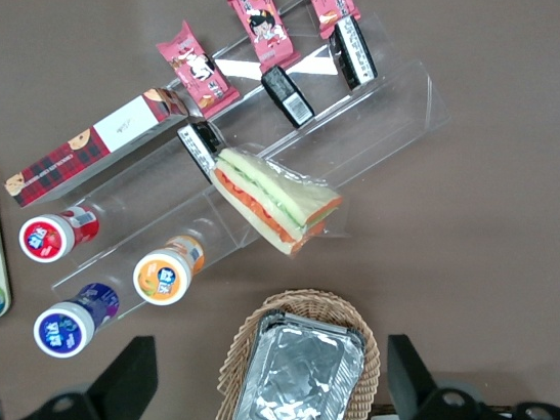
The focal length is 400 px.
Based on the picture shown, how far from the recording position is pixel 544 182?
58.3cm

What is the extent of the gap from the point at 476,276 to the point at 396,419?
0.886 ft

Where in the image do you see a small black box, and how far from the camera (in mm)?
(201, 151), 469 mm

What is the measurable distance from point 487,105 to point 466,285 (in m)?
0.283

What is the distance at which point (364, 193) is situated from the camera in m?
0.606

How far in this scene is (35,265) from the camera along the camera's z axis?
2.178 feet

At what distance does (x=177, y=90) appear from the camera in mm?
595

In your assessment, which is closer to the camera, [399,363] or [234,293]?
[399,363]

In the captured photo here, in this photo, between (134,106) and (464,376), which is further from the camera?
(464,376)

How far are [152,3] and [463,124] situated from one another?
0.496 meters

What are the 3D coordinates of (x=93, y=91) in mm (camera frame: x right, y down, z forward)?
(-283, -180, 609)

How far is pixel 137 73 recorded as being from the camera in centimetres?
60.0

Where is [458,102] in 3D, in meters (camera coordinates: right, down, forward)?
(0.266, -0.160, 0.572)

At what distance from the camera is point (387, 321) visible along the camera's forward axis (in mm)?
638

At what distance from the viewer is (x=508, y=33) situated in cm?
55.1

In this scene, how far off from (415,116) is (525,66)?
177 millimetres

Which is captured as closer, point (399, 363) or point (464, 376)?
point (399, 363)

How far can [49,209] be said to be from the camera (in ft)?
2.113

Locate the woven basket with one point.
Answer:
(298, 379)
